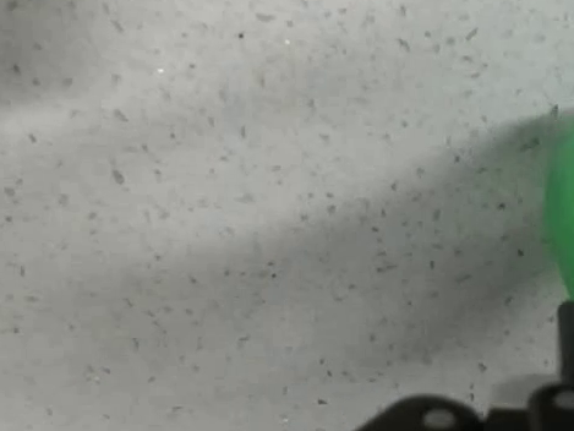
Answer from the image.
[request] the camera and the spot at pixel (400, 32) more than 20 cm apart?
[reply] Yep.
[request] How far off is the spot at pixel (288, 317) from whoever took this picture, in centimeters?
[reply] 30.2 cm.
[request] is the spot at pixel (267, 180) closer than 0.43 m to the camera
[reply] Yep.
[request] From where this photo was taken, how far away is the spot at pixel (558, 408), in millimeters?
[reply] 117 mm.
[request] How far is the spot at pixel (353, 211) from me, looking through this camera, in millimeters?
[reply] 283 mm.
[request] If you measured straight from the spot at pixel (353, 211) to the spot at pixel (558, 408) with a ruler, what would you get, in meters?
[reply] 0.169 m.
